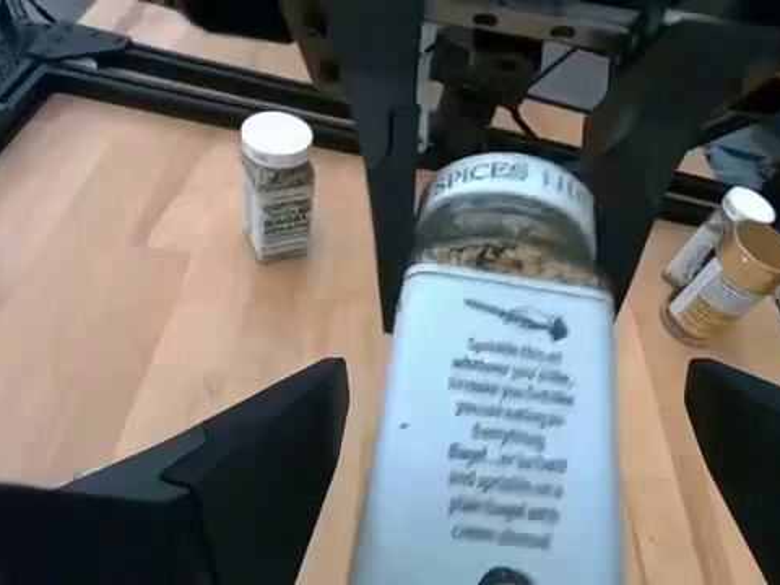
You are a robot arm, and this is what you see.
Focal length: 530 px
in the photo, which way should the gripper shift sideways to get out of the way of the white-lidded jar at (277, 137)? right
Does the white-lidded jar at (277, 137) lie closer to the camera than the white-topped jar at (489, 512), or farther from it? farther
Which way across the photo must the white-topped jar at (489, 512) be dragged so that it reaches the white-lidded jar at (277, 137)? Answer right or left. left
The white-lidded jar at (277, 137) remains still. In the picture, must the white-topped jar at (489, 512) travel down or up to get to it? up
